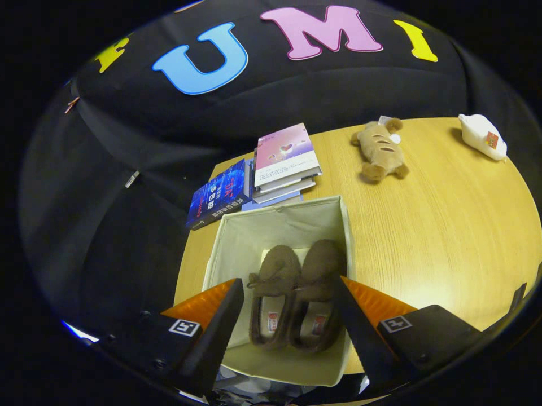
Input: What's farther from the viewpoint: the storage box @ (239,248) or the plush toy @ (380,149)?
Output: plush toy
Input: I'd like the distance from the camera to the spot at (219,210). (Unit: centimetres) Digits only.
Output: 50.1
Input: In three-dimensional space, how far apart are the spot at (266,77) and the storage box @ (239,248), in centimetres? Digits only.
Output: 59.9
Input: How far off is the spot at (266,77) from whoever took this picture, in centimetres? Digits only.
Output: 48.2
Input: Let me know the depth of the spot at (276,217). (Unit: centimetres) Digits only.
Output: 28.6
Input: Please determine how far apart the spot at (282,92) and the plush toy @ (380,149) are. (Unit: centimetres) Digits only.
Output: 40.3
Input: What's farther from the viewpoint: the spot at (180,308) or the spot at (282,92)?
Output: spot at (282,92)
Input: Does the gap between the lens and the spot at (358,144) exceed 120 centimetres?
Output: no
